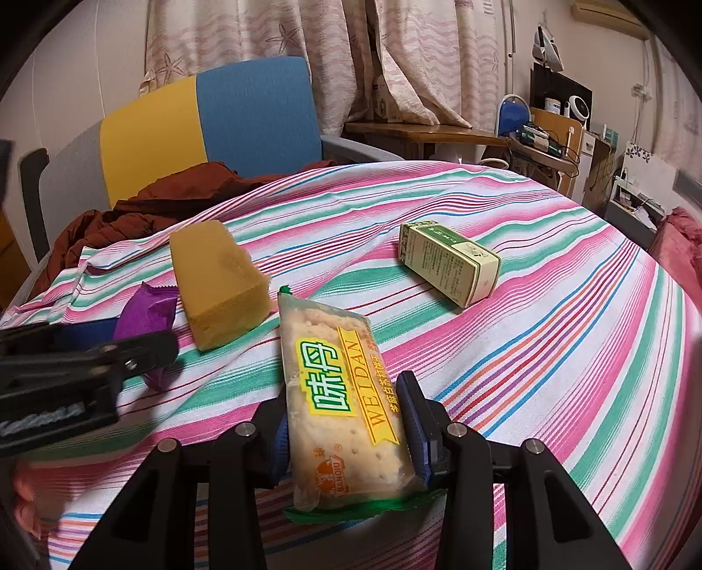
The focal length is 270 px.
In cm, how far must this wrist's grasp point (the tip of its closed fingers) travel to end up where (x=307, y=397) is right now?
4.3

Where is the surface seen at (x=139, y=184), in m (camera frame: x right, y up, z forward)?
(-0.660, 0.388, 0.592)

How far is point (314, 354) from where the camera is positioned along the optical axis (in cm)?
10.5

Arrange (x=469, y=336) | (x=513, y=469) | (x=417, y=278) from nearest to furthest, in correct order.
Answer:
(x=513, y=469)
(x=469, y=336)
(x=417, y=278)

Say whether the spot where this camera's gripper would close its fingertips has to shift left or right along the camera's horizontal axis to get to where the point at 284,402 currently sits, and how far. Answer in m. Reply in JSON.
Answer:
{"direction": "left", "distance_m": 0.024}

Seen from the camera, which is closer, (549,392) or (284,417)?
(284,417)

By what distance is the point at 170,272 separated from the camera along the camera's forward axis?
0.215m

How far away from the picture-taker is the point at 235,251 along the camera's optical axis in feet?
0.481

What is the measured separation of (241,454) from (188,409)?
71 millimetres

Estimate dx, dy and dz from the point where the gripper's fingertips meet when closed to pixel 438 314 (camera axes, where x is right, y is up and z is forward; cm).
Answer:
(5.4, 3.2, 3.1)

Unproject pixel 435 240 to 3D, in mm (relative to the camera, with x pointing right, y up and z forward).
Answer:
(55, 44, 165)

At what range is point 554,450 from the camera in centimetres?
8.6

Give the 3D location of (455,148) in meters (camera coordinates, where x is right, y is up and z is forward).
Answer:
(0.367, 0.550, 0.767)

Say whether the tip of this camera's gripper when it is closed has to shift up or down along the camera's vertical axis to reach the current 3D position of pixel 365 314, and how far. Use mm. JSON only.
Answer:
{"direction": "up", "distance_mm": 32}

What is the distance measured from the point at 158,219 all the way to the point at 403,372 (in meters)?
0.467

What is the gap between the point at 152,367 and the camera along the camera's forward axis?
104 mm

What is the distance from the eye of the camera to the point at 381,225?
9.57 inches

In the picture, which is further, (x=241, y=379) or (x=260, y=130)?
(x=260, y=130)

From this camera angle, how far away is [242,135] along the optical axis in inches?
25.93

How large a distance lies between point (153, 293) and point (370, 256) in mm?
154

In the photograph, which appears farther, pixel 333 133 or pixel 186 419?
pixel 333 133

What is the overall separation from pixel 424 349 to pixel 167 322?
0.150 m

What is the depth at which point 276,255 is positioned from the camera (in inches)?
8.73

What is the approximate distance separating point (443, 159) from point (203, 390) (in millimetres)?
952

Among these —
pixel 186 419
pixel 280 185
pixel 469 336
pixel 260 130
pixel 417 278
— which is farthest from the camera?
pixel 260 130

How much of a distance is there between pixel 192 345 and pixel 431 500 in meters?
0.158

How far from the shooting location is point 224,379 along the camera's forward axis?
124 millimetres
